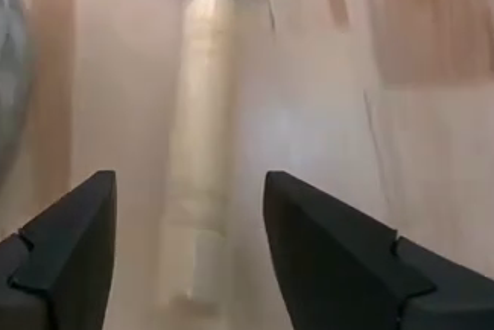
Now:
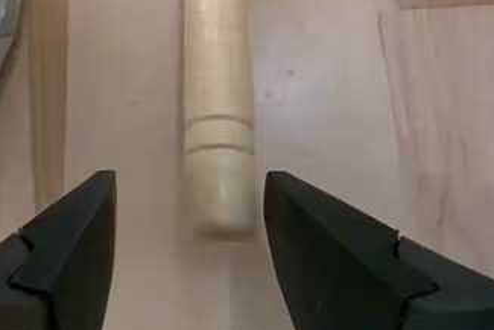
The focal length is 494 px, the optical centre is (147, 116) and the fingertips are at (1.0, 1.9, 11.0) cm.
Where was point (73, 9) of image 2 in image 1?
[77, 81]
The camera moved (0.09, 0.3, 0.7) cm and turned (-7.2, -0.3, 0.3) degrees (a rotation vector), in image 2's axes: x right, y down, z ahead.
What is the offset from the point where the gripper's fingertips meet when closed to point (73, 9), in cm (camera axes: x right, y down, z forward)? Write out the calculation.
Match in image 1: (77, 81)
Lens distortion: small
With the camera's turn undone = (77, 81) rotated by (7.2, 0.3, -0.3) degrees = (78, 18)
Shift in y = 18 - 9 = 9 px, too small to triangulate
Estimated depth ~ 15.0 cm
Right of the camera = (x - centre x) * depth / focal length = (73 - 147) * 15.0 / 494 = -2.2 cm
Down from the camera = (y - centre y) * depth / focal length = (9 - 116) * 15.0 / 494 = -3.2 cm
Offset = (right, down, depth) - fingertips = (-2.2, -3.2, 15.0) - (1.0, 1.9, 11.0) = (-3.2, -5.1, 4.0) cm
Between the fingers? no
